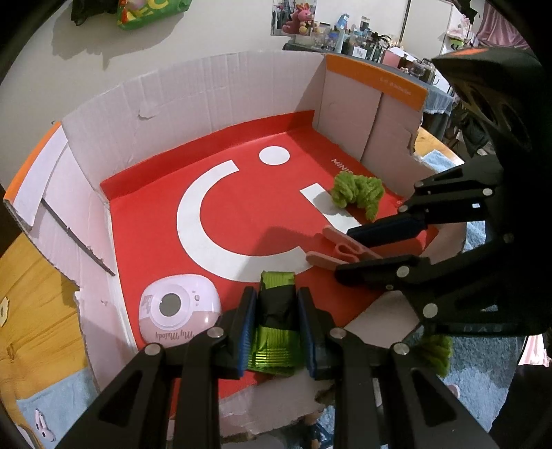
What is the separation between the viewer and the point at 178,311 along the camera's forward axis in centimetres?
9.6

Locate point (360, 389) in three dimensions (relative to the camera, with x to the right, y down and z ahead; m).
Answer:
(0.025, 0.044, 0.048)

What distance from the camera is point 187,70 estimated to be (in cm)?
12.5

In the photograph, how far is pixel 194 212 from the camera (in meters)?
0.166

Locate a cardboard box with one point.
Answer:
(193, 90)

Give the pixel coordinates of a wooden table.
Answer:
(31, 294)

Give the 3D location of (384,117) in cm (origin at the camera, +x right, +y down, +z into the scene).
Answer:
(10.5, -11.9, 16.1)

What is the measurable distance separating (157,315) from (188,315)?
0.061 ft

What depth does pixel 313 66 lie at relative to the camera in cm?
17.4

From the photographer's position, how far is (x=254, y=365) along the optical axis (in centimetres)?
9.5

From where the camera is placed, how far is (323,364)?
0.216 ft

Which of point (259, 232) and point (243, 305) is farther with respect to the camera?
point (259, 232)

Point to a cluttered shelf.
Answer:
(345,31)

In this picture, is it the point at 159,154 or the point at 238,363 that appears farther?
the point at 159,154

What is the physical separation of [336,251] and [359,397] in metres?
0.100

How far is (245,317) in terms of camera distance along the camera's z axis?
0.090m

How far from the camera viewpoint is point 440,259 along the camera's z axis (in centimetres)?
10.5

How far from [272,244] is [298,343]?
75 millimetres

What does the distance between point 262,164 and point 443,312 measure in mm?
193

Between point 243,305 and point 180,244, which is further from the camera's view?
point 180,244
